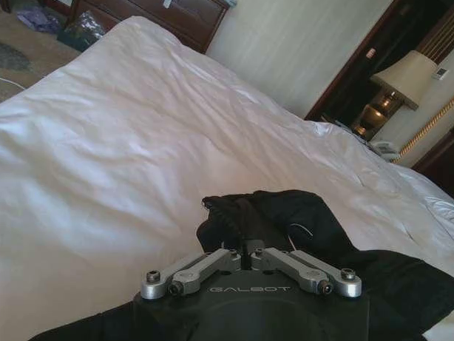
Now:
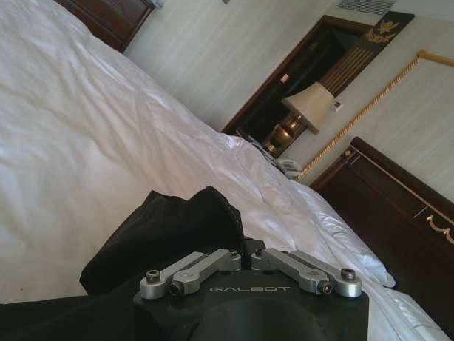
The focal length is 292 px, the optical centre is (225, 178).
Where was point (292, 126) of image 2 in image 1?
[385, 104]
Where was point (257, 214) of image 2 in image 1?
[360, 200]
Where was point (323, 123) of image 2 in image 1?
[424, 96]
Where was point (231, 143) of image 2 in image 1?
[319, 129]
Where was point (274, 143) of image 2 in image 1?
[365, 125]
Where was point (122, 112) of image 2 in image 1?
[221, 110]
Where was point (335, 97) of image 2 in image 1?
[438, 64]
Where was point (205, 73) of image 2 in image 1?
[283, 62]
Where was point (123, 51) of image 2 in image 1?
[205, 53]
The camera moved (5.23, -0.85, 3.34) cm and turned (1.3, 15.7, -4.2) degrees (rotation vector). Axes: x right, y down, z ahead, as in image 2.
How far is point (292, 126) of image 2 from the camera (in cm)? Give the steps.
In image 1: (385, 104)
Lens distortion: small
With the camera's turn undone = (385, 104) rotated by (-1.3, -15.7, 4.2) degrees = (296, 126)
Parallax in x = 296 - 292 = 4 px, too small to triangulate
Depth by eye ~ 262.4 cm
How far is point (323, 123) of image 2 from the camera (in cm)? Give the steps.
In image 1: (424, 96)
Lens distortion: small
With the camera's turn undone = (424, 96) rotated by (-1.3, -15.7, 4.2) degrees = (327, 123)
Parallax in x = 327 - 323 = 4 px, too small to triangulate
Depth by eye ~ 269.0 cm
